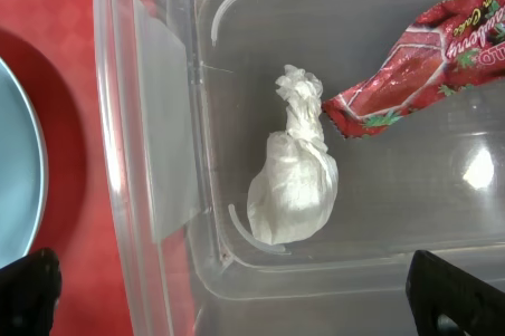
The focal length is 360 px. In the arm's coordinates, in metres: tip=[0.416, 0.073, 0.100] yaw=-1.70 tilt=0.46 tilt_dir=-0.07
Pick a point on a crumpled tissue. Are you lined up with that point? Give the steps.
Crumpled tissue: at (293, 185)
Spot straight below the gripper: (240, 202)
Gap right in the picture ≈ 0.024 m
Gap up in the picture ≈ 0.014 m
Picture right, in the arm's axes = (cos(yaw), sin(yaw)) = (cos(-1.70), sin(-1.70)) = (-0.129, -0.992)
Picture up, in the arm's axes = (-sin(yaw), cos(yaw)) = (0.992, -0.129)
Move = gap right * picture right + gap up * picture up = 0.024 * (-0.129, -0.992) + 0.014 * (0.992, -0.129) = (0.011, -0.026) m
Goal = tip + move = (0.416, 0.073) + (0.011, -0.026) = (0.427, 0.047) m
Length of the move = sqrt(0.011^2 + (-0.026)^2) = 0.028 m
Lined up (within 0.02 m)? 0.028 >= 0.02, so no
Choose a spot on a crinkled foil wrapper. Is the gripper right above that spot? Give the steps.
Crinkled foil wrapper: at (449, 40)
Spot straight below the gripper: (240, 202)
Gap right in the picture ≈ 0.105 m
Gap up in the picture ≈ 0.086 m
Picture right, in the arm's axes = (cos(yaw), sin(yaw)) = (cos(-1.70), sin(-1.70)) = (-0.129, -0.992)
Picture up, in the arm's axes = (-sin(yaw), cos(yaw)) = (0.992, -0.129)
Move = gap right * picture right + gap up * picture up = 0.105 * (-0.129, -0.992) + 0.086 * (0.992, -0.129) = (0.072, -0.115) m
Goal = tip + move = (0.416, 0.073) + (0.072, -0.115) = (0.488, -0.042) m
Length of the move = sqrt(0.072^2 + (-0.115)^2) = 0.136 m
Lined up (within 0.02 m)? 0.136 >= 0.02, so no
